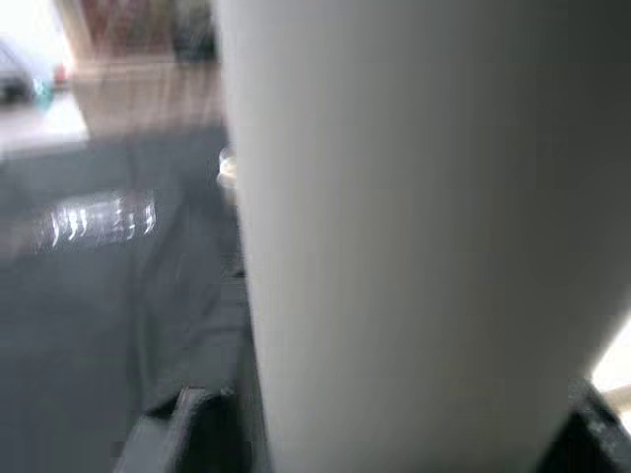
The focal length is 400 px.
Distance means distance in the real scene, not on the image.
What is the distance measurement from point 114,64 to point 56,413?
2.722ft

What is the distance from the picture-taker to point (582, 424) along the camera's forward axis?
60 millimetres

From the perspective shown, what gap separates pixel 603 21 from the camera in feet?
0.098

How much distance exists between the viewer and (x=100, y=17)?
0.795 metres

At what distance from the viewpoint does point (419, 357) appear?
0.050 m

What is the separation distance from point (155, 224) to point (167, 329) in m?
0.132

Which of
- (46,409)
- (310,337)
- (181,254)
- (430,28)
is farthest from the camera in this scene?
(181,254)

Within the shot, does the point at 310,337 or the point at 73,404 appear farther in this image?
the point at 73,404

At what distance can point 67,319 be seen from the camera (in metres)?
0.267

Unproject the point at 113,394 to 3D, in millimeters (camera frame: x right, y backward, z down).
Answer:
(-113, -222, 94)

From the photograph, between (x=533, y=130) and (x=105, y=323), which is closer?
(x=533, y=130)

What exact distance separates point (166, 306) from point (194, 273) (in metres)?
0.037

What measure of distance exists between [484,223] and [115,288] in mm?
305

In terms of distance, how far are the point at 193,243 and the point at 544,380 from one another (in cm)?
31.2

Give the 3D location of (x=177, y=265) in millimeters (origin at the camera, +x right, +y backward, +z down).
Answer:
(-108, -313, 29)

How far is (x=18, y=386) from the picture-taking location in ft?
0.742

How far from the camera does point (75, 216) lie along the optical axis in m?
0.373

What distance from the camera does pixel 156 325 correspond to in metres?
0.262

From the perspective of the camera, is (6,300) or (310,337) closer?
(310,337)

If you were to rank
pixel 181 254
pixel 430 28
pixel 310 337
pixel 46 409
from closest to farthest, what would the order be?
1. pixel 430 28
2. pixel 310 337
3. pixel 46 409
4. pixel 181 254

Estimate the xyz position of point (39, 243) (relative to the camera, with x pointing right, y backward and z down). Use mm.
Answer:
(-236, -338, 13)

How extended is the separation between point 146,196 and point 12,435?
242 millimetres

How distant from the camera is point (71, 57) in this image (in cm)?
84.0
